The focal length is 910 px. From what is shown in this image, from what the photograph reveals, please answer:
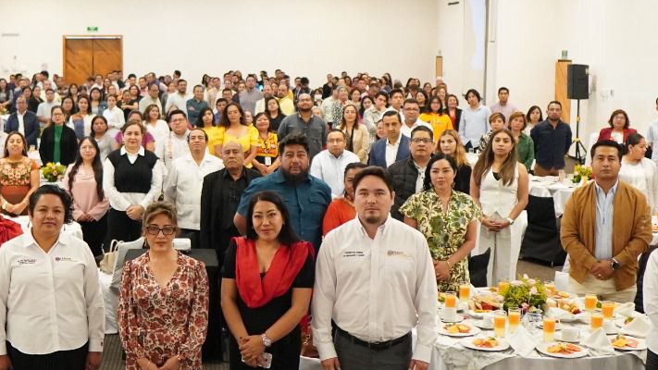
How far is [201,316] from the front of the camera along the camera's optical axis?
4024 mm

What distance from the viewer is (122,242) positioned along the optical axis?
22.8 feet

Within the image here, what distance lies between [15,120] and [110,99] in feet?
4.59

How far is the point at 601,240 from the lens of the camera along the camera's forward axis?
5894 mm

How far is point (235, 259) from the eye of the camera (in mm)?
4169

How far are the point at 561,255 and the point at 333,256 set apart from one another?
6.26 m

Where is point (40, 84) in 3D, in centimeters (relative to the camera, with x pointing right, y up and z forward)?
(-578, 201, 1773)

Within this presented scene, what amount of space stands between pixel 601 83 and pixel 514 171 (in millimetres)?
10868

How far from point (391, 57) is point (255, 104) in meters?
10.0

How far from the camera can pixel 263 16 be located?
82.0 feet

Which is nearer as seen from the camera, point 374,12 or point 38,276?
point 38,276

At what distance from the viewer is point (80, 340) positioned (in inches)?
158

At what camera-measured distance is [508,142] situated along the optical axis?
7293mm

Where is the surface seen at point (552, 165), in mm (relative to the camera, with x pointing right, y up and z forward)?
(2654, 247, 11571)

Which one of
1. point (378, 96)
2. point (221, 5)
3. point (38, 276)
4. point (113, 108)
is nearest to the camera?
point (38, 276)

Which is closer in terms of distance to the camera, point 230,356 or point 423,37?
point 230,356

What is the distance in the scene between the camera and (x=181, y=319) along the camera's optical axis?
3996 millimetres

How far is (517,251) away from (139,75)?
18.6 m

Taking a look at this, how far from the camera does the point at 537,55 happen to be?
63.3 ft

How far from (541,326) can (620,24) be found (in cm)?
1277

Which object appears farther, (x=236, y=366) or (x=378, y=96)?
(x=378, y=96)

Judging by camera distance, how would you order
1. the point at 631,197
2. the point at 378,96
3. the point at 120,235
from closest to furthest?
the point at 631,197, the point at 120,235, the point at 378,96

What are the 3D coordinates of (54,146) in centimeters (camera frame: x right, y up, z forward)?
(-289, 40, 935)
